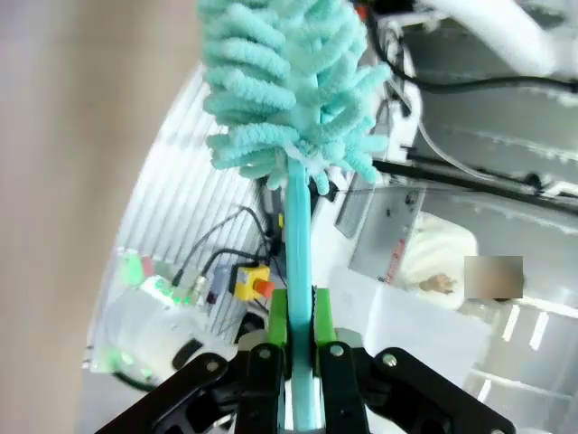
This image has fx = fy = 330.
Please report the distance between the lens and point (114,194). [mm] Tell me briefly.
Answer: Close to 347 millimeters.
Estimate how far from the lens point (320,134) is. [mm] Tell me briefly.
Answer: 113 millimeters or so.
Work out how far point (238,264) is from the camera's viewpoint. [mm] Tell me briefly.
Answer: The depth is 784 millimeters.
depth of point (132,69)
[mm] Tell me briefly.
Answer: Estimated at 319 millimeters.
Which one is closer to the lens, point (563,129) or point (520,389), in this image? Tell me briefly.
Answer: Pretty sure it's point (520,389).
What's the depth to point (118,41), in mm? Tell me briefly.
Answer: Point (118,41) sits about 289 millimeters away.
